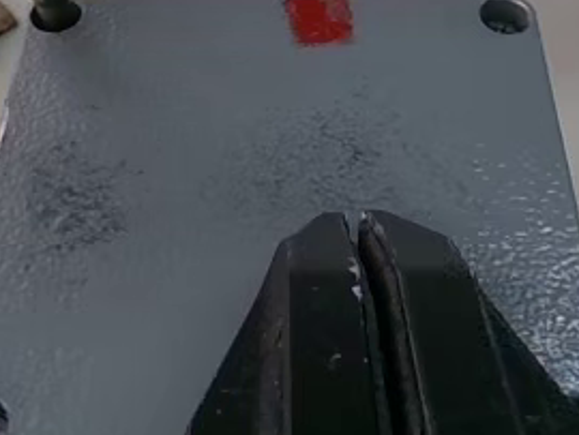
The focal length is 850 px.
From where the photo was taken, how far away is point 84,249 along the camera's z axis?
9.6 centimetres

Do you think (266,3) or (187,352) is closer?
(187,352)

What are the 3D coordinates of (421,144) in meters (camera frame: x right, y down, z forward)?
(0.016, -0.009, 0.103)

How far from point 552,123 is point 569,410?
4.9cm

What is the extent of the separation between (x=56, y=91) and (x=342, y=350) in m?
0.06

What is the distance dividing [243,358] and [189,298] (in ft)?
0.05

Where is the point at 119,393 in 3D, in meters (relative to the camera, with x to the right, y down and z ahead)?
(-0.017, 0.018, 0.087)

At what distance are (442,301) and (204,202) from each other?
0.03m

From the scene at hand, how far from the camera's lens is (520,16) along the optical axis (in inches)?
4.59

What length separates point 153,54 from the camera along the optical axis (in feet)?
0.37

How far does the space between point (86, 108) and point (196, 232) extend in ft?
0.08

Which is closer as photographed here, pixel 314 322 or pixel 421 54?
pixel 314 322

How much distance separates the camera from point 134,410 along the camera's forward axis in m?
0.09

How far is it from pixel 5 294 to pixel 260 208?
0.03 m

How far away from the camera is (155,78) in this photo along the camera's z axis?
10.9cm

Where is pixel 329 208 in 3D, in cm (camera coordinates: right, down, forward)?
(0.5, -0.1, 9.8)

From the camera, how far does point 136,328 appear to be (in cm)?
9.1

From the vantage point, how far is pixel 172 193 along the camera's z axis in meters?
0.10

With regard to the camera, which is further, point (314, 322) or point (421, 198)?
point (421, 198)

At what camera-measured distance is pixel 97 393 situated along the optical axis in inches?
3.42

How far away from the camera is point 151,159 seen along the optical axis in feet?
0.34
